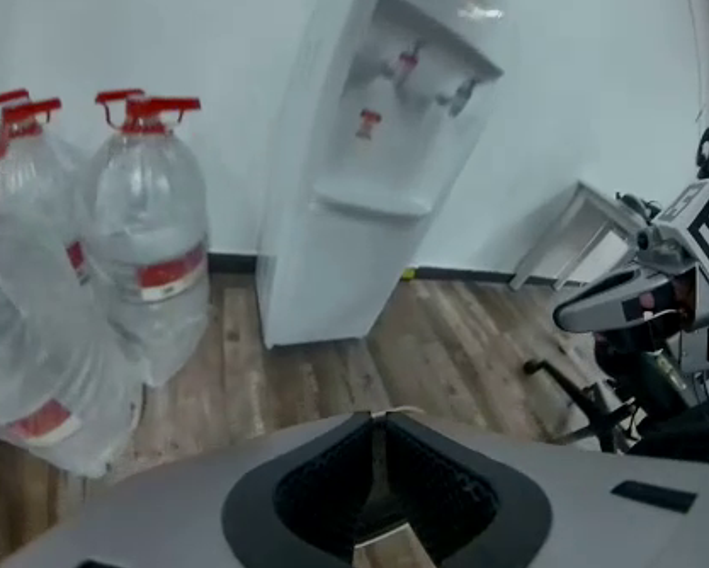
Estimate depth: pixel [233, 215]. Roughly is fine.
67 cm
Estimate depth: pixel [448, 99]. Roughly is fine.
34 cm
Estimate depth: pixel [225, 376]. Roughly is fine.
56 cm
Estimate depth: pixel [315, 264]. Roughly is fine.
49 cm
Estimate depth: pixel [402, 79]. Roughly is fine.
30 cm
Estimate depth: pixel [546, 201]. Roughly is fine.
101 cm
